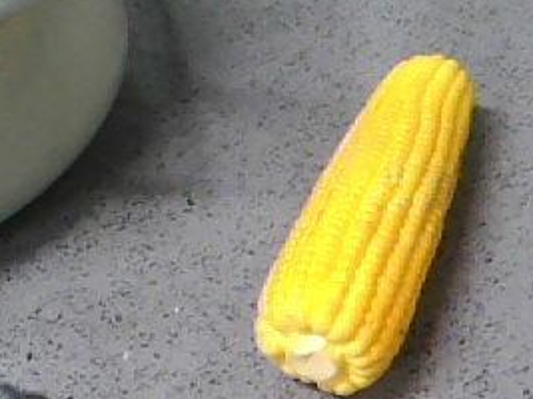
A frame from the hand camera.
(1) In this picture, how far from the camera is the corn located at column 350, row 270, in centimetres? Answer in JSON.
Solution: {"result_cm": 31.5}
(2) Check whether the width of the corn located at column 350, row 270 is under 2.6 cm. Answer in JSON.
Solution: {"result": false}
